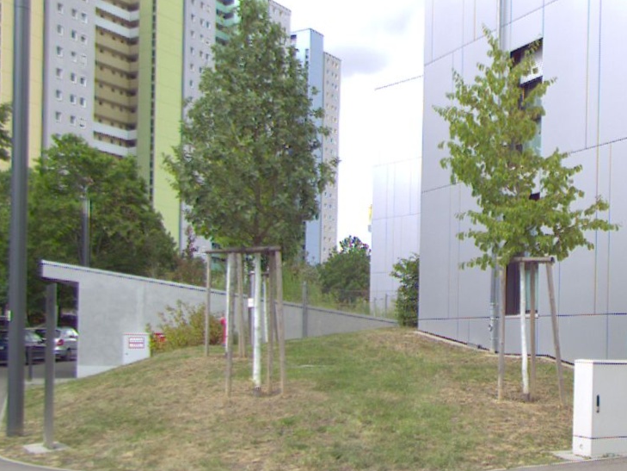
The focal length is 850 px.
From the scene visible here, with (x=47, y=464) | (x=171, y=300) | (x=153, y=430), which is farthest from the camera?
(x=171, y=300)

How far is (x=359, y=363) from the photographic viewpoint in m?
13.2

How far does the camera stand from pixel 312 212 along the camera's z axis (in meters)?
11.7

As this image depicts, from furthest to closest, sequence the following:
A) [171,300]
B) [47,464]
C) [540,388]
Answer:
1. [171,300]
2. [540,388]
3. [47,464]

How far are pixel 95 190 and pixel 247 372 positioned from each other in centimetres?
4528

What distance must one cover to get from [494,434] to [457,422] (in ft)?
1.64

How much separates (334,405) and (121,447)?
255 cm

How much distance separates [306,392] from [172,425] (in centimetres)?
187

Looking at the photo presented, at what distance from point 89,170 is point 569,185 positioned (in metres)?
49.1

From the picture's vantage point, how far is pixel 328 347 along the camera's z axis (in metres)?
16.4

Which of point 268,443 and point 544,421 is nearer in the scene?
point 268,443

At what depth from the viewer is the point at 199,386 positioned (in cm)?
1223

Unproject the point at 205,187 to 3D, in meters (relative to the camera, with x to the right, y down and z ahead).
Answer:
(-1.34, -0.56, 11.42)

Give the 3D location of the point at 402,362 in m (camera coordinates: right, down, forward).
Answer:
(1.40, 1.92, 13.30)

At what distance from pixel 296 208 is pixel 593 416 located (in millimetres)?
5093

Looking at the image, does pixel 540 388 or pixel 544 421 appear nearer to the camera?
pixel 544 421

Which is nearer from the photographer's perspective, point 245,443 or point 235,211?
point 245,443

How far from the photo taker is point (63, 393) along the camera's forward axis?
47.2 ft

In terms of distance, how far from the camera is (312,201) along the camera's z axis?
38.1 feet

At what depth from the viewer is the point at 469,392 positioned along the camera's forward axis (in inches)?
439

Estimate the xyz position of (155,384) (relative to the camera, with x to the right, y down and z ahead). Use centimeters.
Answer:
(-232, 214, 1300)

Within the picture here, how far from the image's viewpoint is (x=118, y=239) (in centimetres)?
5570

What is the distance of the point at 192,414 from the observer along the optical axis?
34.0 feet
